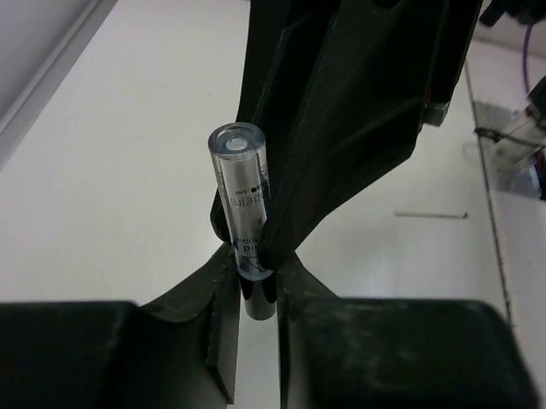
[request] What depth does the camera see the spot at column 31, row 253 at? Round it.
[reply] Around 0.39 m.
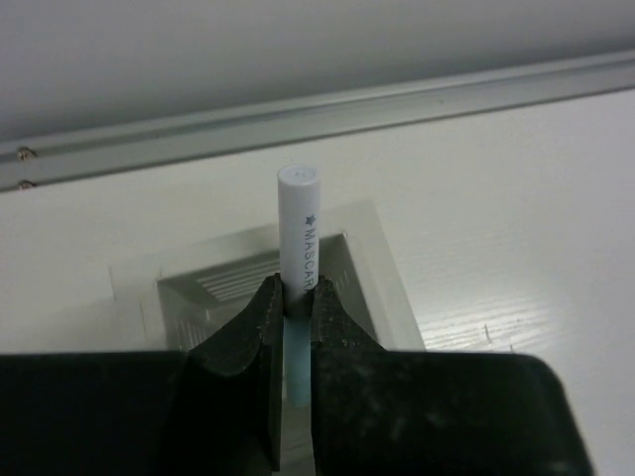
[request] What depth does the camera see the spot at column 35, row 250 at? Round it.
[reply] Around 0.27 m.
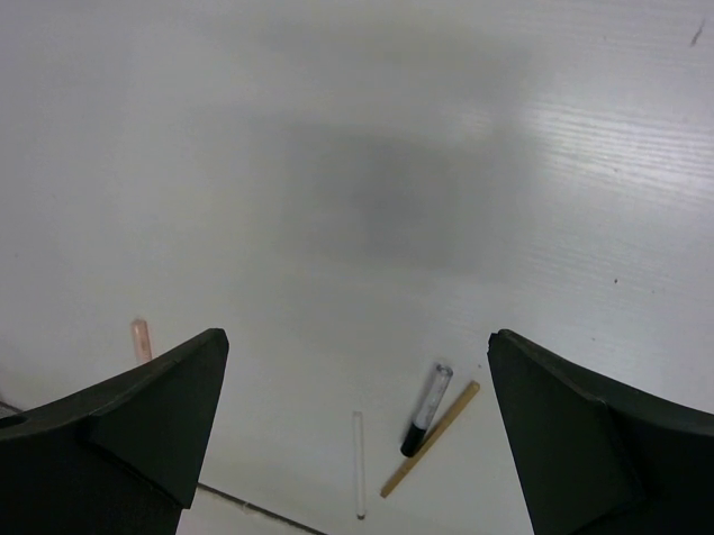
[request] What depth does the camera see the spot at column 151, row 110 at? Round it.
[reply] Around 0.35 m.
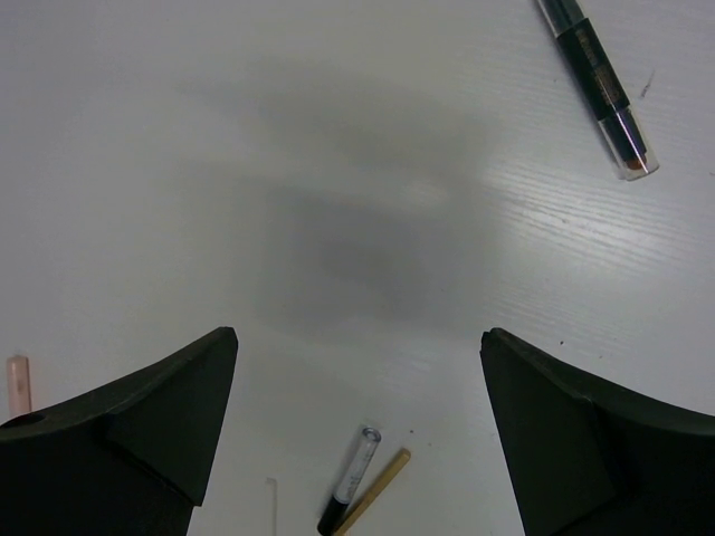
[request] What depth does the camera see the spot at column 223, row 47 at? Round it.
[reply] Around 0.27 m.
